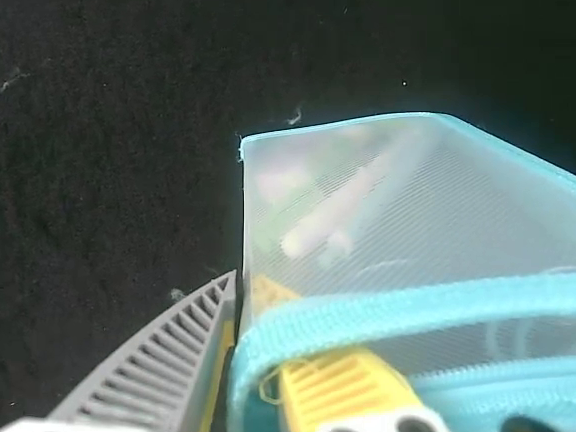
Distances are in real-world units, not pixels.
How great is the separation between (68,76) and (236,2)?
11.9 centimetres

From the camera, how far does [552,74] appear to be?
27.3cm

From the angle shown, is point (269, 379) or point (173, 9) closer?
point (269, 379)

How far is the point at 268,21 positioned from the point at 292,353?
0.247 metres

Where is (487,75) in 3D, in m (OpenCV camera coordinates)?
(0.121, -0.085, 0.277)

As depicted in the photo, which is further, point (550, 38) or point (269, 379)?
point (550, 38)

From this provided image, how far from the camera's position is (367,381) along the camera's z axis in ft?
0.291

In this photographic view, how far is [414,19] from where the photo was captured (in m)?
0.282

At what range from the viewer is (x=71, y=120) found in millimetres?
296

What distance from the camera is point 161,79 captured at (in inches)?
11.51

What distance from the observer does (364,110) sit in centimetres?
28.1

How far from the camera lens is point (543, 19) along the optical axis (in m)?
0.275

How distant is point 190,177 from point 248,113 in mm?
54

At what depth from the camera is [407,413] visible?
7.7 cm

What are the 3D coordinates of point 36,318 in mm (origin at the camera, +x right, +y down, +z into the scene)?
(-160, 65, 290)

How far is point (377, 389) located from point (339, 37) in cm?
24.6

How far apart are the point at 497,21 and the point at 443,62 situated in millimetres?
41

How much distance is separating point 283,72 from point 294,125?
0.113 feet

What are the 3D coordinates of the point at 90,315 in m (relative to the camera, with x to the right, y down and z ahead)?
(-0.124, 0.062, 0.287)

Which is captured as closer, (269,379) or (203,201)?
(269,379)

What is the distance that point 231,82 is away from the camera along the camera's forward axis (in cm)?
28.8
